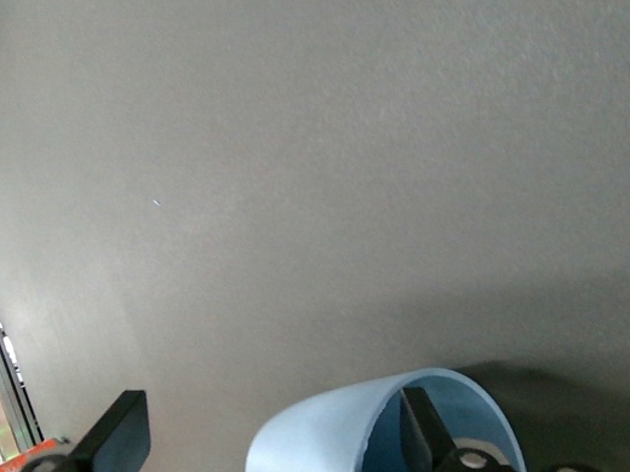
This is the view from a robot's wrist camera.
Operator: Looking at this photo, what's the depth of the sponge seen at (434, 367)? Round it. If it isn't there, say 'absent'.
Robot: absent
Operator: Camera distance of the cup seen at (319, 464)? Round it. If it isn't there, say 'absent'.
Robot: The cup seen at (319, 464) sits about 6 in away.
